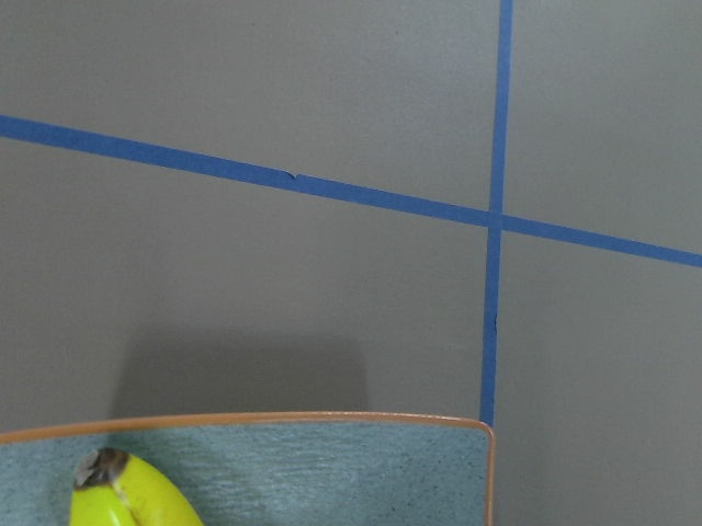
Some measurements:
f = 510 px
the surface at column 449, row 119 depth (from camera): 0.322 metres
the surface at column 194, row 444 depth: 0.199 metres
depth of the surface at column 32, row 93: 0.237 metres
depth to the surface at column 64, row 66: 0.243 metres
